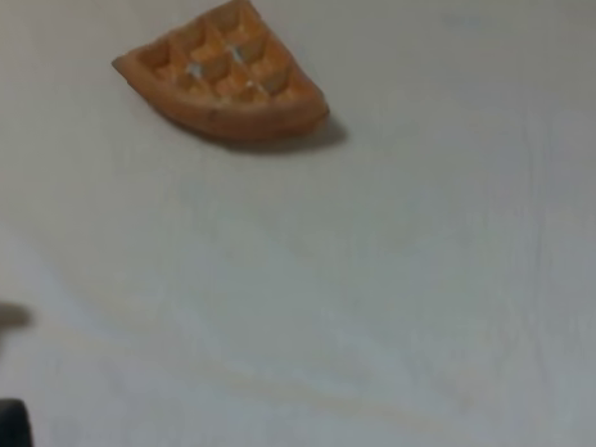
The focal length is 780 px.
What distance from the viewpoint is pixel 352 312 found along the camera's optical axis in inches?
16.16

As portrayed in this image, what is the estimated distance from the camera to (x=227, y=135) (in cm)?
42.3

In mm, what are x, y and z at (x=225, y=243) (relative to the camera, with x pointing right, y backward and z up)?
(-39, -416, -11)

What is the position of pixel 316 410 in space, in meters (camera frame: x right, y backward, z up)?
(0.009, -0.391, -0.094)

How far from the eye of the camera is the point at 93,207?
416 millimetres

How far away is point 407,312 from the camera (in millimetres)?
414

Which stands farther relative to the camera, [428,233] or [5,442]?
[428,233]

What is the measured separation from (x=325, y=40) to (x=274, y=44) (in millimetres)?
55

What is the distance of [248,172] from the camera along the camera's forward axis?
1.416 feet

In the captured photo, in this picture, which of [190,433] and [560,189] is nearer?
[190,433]

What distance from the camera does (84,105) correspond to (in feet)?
1.430

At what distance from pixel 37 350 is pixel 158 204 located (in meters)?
0.095

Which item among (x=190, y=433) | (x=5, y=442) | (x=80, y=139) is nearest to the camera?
(x=5, y=442)

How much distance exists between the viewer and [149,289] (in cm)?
40.4

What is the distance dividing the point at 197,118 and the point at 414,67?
5.41 inches

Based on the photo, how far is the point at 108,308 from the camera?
0.399 m

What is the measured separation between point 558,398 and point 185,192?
0.225 metres

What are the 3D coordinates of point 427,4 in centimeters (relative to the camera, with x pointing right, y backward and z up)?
(7.9, -48.0, 13.3)

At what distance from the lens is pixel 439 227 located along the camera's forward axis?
0.432 m

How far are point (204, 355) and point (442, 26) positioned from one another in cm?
24.3

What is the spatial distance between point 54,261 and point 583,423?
0.285 metres

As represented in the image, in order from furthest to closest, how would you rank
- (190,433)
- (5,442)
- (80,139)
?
(80,139) > (190,433) > (5,442)

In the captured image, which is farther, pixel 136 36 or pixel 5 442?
pixel 136 36
